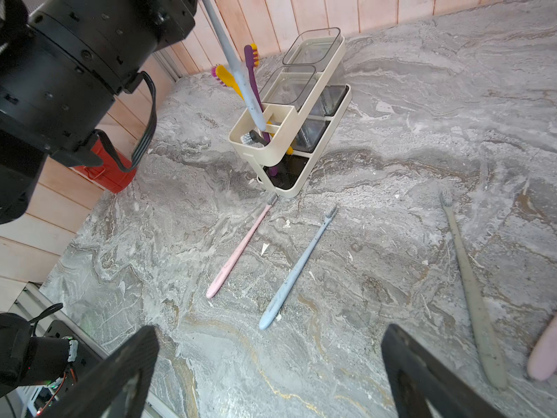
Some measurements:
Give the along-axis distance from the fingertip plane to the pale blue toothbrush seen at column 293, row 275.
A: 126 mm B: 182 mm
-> B
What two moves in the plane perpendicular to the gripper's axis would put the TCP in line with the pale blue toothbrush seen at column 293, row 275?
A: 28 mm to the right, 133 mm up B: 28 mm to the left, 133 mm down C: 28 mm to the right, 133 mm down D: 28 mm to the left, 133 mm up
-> C
